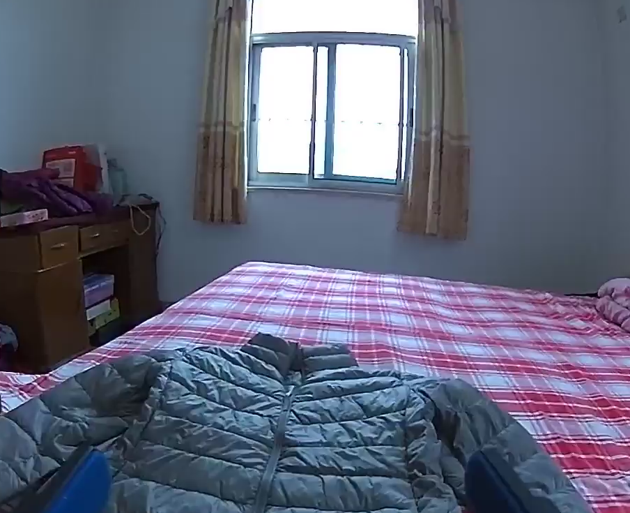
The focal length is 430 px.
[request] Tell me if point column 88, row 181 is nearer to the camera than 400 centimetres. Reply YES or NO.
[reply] YES
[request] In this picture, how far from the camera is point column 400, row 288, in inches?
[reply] 60.1 inches
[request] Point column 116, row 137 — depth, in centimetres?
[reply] 270.7 centimetres
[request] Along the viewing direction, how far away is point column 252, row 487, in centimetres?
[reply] 42.5 centimetres
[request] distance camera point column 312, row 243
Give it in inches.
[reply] 103.6 inches
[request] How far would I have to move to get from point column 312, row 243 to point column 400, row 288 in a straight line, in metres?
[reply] 1.167 metres
